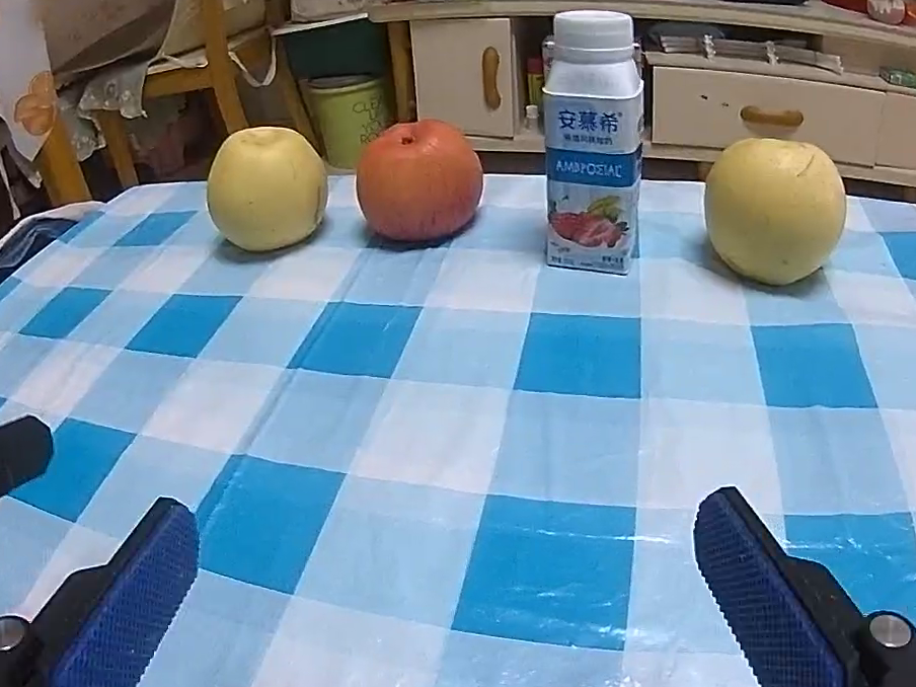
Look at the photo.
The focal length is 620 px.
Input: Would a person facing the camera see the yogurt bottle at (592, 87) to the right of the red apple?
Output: no
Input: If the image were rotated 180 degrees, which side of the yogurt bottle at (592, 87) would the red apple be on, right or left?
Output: right
